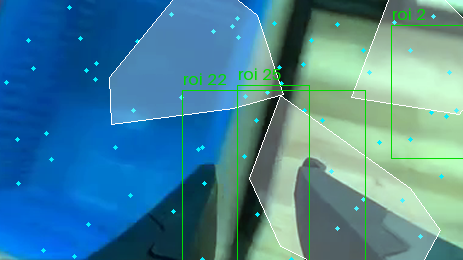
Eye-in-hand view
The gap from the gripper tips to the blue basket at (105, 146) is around 0.13 m.
